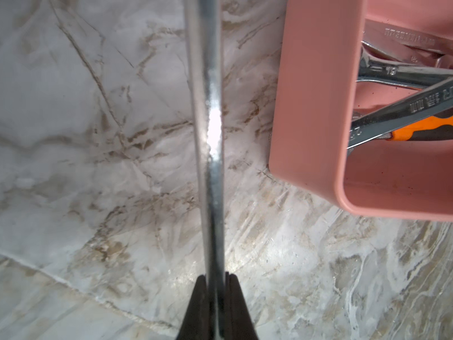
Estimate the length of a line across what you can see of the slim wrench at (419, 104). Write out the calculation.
Actual size ≈ 1.7 cm
Edges: (415, 93), (425, 117)
Apparent size = √((425 - 415)² + (117 - 93)²) = 26 px
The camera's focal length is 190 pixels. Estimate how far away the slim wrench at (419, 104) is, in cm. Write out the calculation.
Distance = focal length · actual size / apparent size = 190 · 1.7 / 26 = 12.4 cm
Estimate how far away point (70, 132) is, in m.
0.131
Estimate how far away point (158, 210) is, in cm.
14.4
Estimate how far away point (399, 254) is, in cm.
18.9
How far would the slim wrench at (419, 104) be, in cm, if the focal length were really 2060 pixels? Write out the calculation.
Distance = focal length · actual size / apparent size = 2060 · 1.7 / 26 = 134.7 cm
